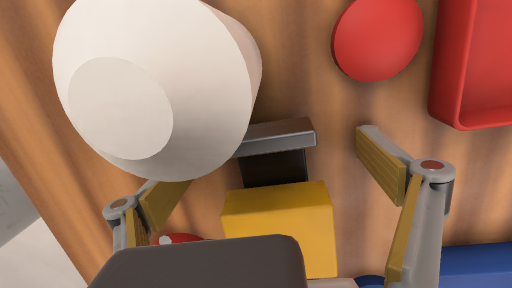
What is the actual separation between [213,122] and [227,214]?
0.074m

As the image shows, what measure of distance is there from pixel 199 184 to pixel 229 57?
142 millimetres

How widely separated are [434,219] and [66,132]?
23.4cm

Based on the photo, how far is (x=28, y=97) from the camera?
0.171 metres

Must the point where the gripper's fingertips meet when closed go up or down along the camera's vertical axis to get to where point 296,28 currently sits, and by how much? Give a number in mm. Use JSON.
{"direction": "up", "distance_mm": 80}

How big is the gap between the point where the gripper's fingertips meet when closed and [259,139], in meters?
0.051

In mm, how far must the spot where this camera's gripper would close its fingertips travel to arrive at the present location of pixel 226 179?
41

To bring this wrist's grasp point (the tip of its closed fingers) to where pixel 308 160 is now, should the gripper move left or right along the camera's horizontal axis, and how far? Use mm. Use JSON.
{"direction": "right", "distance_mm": 30}

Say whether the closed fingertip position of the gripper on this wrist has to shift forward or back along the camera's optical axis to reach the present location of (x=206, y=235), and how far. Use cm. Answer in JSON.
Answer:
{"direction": "forward", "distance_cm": 4.3}

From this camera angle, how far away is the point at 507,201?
0.181 meters

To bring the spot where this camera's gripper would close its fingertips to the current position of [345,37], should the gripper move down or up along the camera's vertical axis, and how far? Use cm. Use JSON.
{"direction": "up", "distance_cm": 6.9}

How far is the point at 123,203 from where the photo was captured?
12.6cm

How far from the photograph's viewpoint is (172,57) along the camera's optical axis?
61 millimetres

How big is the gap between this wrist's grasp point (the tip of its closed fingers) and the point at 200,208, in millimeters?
79

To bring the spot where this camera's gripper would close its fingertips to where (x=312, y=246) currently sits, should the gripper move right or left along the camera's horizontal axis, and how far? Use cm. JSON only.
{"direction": "right", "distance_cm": 2.3}

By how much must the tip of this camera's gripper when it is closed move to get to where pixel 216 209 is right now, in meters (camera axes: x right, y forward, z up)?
(-0.043, 0.030, -0.046)

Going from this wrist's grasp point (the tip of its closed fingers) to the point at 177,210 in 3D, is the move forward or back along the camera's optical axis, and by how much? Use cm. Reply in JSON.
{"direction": "forward", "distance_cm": 3.3}

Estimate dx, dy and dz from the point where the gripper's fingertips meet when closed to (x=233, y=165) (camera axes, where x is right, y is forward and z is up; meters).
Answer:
(-0.027, 0.011, -0.006)

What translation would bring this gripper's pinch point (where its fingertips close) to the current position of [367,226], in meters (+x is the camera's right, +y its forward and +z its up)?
(0.085, 0.027, -0.059)

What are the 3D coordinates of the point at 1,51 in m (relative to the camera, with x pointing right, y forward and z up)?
(-0.172, 0.159, 0.062)
